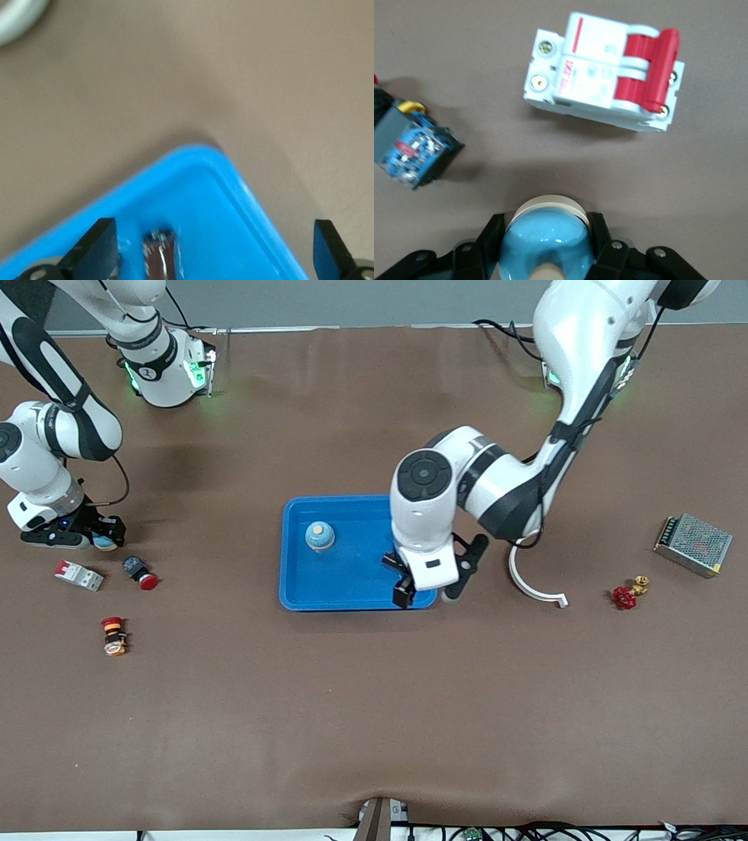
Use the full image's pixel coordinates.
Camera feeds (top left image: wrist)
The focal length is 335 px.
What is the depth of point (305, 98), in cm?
30.2
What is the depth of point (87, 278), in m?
0.12
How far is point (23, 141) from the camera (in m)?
0.30
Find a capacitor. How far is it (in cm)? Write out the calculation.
Location: (162, 278)
Opposite edges: (145, 271), (175, 268)
Size in the image = sqrt((175 - 145)^2 + (271 - 268)^2) = 30 px
True size: about 2.4 cm
Depth = focal length * true size / size in the image = 335 * 2.4 / 30 = 26.8 cm
